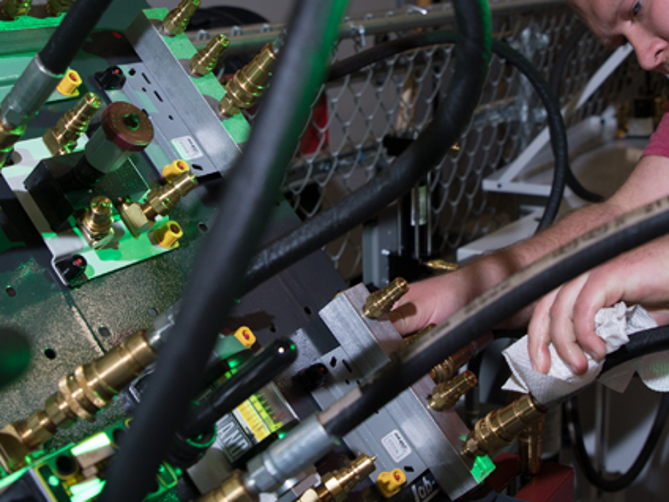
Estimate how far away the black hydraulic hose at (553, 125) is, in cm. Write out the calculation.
Opposite edges: (377, 45), (583, 191)
Actual size ≈ 31.6 cm
Size in the image = √((583 - 377)² + (191 - 45)²) = 252 px
Focal length ≈ 910 px
Distance = focal length · actual size / size in the image = 910 · 31.6 / 252 = 114.1 cm
